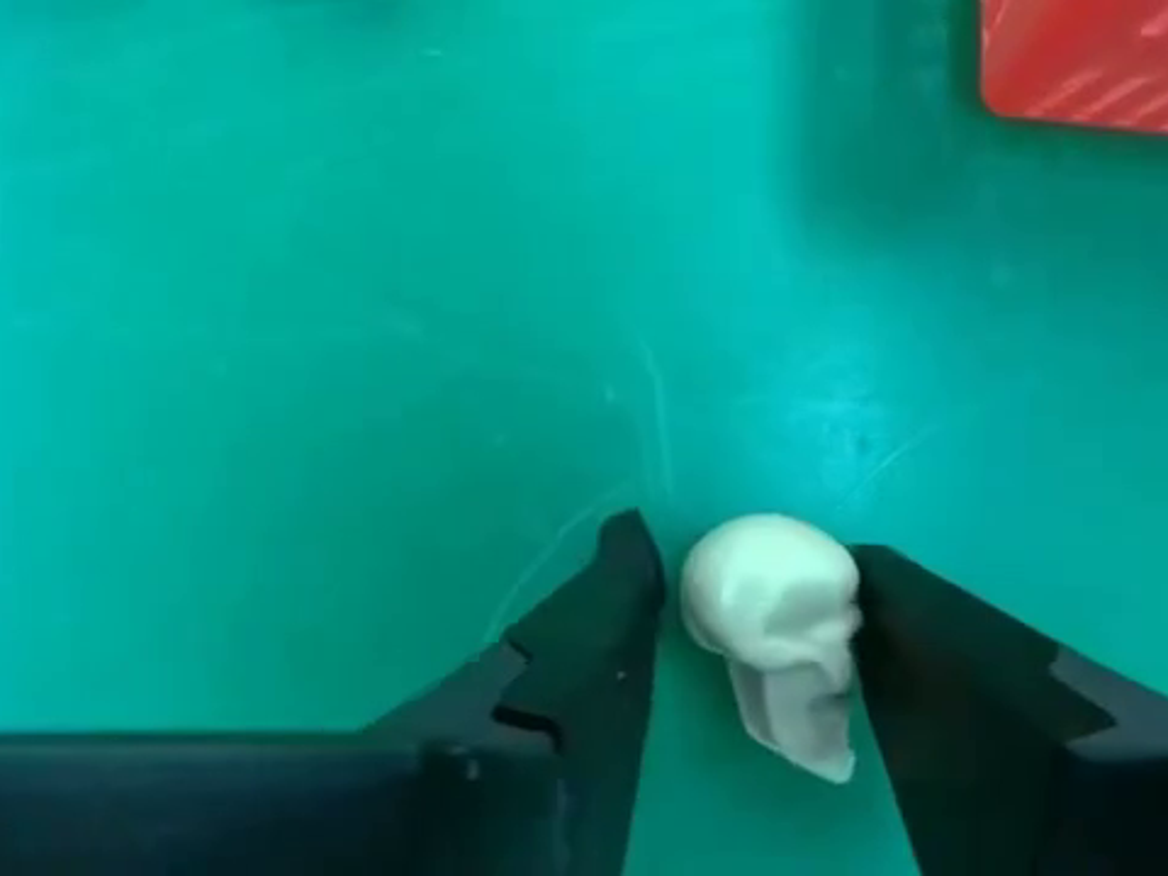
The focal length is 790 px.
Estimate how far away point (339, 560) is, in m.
0.096
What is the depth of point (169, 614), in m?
0.094
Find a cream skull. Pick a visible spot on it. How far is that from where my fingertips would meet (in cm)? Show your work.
Where the fingertips would meet: pixel (762, 575), depth ≈ 10.9 cm
Cream skull: pixel (770, 621), depth ≈ 9.0 cm
Forward = object depth - fingertip depth = 9.0 - 10.9 = -1.9 cm
Right of the fingertips ≈ -0.1 cm
Down from the fingertips ≈ 0.2 cm
Distance = √(forward² + right² + down²) = √((-1.9)² + (-0.1)² + 0.2²) = 1.9 cm
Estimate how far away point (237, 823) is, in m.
0.035
